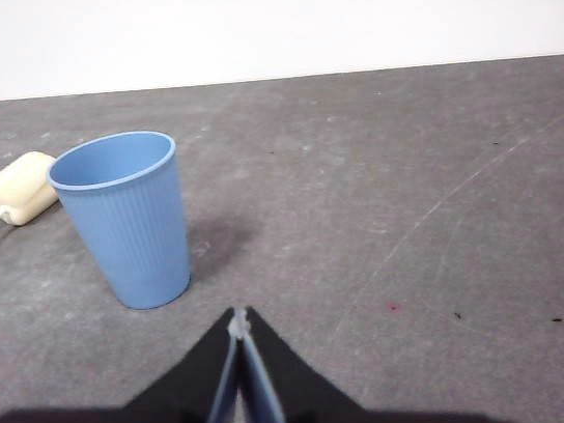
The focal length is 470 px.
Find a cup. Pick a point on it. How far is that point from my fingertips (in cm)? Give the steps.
Where the fingertips would meet: pixel (240, 318), depth ≈ 13.4 cm
Cup: pixel (115, 182), depth ≈ 25.4 cm
Ahead = object depth − fingertip depth = 25.4 − 13.4 = 12.0 cm
Right of the fingertips ≈ -6.8 cm
Down from the fingertips ≈ -5.1 cm
Straight-line distance = √(ahead² + right² + down²) = √(12.0² + (-6.8)² + (-5.1)²) = 14.7 cm
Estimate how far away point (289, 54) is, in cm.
71.9
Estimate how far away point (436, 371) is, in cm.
25.0
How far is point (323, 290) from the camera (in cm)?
31.6
